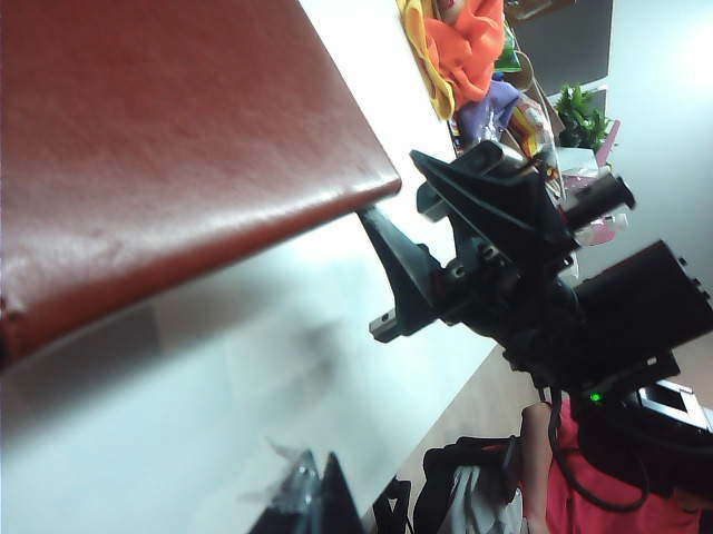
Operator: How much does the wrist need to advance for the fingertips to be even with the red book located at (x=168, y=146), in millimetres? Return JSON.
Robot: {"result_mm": 89}
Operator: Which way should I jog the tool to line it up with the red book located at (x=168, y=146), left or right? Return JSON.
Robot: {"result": "left"}
